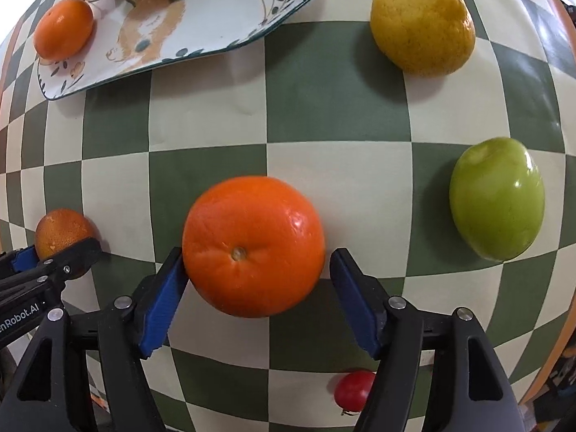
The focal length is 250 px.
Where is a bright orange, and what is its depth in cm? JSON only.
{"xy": [253, 247], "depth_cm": 8.8}
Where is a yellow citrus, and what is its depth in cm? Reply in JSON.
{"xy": [422, 23], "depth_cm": 7.0}
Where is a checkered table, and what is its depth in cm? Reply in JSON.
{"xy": [334, 84], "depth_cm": 12.4}
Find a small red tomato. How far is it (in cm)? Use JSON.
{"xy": [354, 387], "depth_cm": 11.0}
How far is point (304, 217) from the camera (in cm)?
9.4
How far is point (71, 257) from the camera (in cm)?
12.2
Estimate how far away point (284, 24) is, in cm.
12.8
